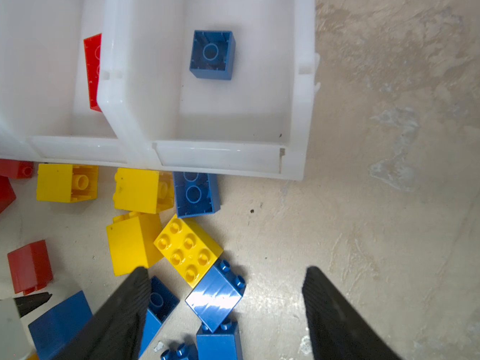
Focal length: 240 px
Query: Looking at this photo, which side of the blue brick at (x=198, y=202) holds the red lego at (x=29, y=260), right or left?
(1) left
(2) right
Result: 1
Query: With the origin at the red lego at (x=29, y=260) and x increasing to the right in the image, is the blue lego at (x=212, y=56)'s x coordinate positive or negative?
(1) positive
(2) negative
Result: 1
